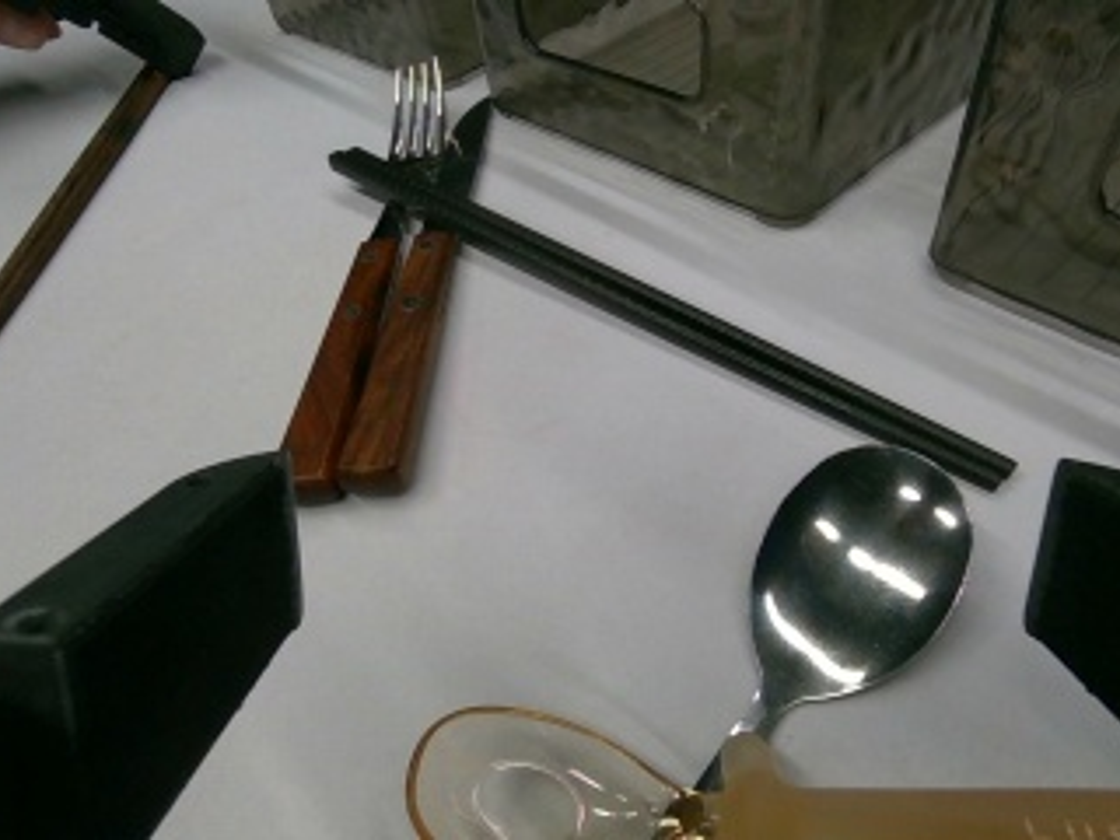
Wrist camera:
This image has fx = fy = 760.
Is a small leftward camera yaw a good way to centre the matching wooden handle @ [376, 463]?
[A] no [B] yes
B
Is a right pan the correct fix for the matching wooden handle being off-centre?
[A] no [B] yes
A
